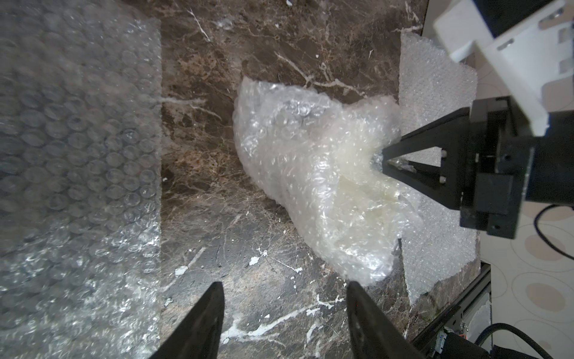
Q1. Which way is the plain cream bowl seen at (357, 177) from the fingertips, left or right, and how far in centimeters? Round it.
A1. Right 7 centimeters

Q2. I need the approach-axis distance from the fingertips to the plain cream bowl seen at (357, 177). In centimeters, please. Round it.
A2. 10 centimeters

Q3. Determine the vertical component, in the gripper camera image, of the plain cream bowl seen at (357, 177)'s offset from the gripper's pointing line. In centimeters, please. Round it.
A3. Up 1 centimeter

